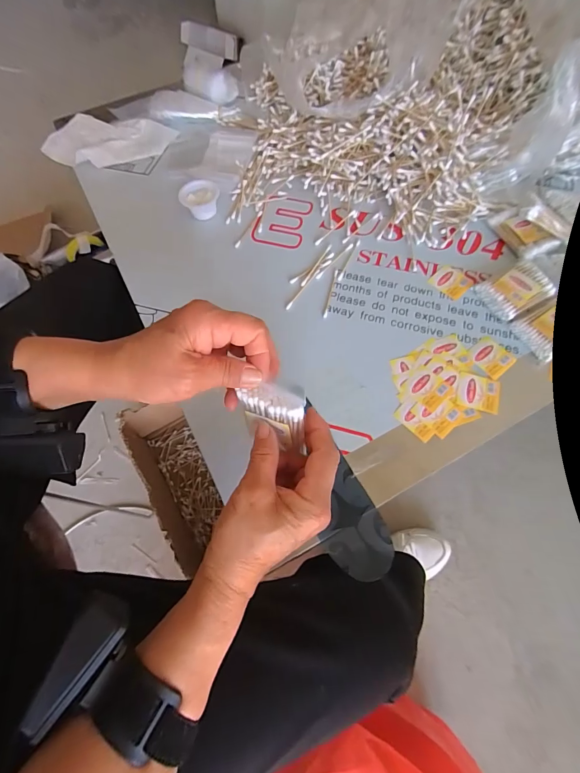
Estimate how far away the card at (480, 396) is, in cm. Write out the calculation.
Edge pixels: (456, 393), (500, 393)
True span ~ 4.7 cm
Span in pixels = 500 - 456 = 44 px
Focal length ~ 360 px
Distance from the camera = focal length * true span / span in pixels = 360 * 4.7 / 44 = 38.5 cm
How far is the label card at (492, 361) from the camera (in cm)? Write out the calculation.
Edge pixels: (471, 347), (506, 371)
True span ~ 4.8 cm
Span in pixels = sqrt((506 - 471)**2 + (371 - 347)**2) = 42 px
Distance from the camera = focal length * true span / span in pixels = 360 * 4.8 / 42 = 41.1 cm
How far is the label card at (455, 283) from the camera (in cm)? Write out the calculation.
Edge pixels: (437, 268), (466, 292)
True span ~ 4.7 cm
Span in pixels = sqrt((466 - 437)**2 + (292 - 268)**2) = 38 px
Distance from the camera = focal length * true span / span in pixels = 360 * 4.7 / 38 = 44.5 cm
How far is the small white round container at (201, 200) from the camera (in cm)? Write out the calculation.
Edge pixels: (178, 195), (219, 195)
True span ~ 5.8 cm
Span in pixels = 219 - 178 = 41 px
Distance from the camera = focal length * true span / span in pixels = 360 * 5.8 / 41 = 50.9 cm
